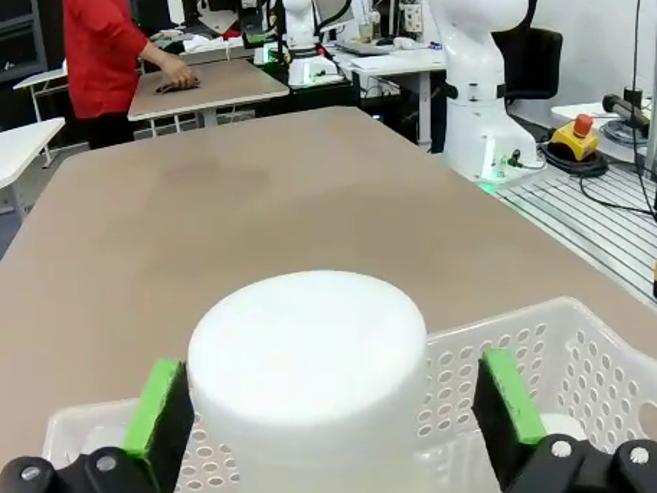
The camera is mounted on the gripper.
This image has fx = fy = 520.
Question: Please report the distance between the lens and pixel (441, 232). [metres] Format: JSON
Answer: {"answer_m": 0.519}

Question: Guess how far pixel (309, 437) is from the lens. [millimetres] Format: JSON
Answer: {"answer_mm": 85}

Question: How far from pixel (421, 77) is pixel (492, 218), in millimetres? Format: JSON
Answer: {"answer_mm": 1695}

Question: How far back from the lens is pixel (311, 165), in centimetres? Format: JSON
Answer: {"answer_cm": 73.9}

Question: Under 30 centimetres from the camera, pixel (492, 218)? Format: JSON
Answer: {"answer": false}

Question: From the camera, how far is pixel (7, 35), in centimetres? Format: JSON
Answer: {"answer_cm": 361.5}

